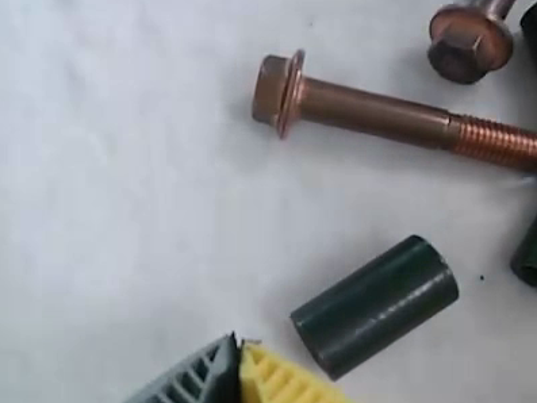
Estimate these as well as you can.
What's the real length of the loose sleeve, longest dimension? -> 3.6 centimeters
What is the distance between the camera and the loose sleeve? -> 13.5 centimeters
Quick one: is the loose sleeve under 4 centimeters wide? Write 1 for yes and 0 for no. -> 1
